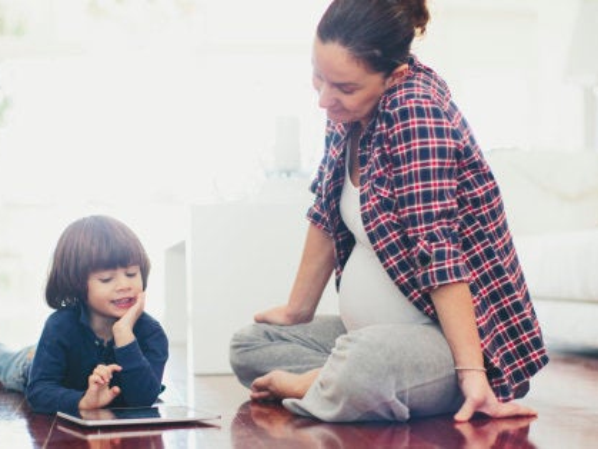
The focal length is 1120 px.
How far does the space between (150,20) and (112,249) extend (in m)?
6.07

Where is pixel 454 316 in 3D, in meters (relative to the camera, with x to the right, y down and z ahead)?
(0.24, 0.14, 1.72)

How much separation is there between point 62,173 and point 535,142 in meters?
3.34

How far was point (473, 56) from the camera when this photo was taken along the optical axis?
7814 millimetres

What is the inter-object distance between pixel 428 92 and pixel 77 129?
20.7 ft

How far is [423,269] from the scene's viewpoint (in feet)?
5.62

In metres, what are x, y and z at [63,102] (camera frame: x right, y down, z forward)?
(-1.65, -0.86, 7.85)

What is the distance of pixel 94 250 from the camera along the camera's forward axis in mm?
2050

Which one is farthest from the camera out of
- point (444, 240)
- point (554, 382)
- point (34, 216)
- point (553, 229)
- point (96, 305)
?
point (34, 216)

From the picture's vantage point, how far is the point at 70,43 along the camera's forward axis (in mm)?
7831

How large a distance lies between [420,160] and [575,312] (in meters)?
1.64

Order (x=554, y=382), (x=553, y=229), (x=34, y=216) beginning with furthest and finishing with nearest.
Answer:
(x=34, y=216)
(x=553, y=229)
(x=554, y=382)

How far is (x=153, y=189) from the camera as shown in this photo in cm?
782

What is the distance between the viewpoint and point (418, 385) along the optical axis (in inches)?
69.7

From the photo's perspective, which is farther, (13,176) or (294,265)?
(13,176)

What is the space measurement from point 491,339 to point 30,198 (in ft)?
20.8

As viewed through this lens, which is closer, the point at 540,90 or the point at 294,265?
the point at 294,265

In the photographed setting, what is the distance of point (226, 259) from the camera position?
9.75 ft

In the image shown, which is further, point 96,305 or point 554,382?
point 554,382

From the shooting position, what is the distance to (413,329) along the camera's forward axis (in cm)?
177

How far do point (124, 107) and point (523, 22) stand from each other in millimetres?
2866

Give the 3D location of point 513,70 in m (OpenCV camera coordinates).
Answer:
(1.51, -1.08, 7.88)

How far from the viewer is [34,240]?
769cm
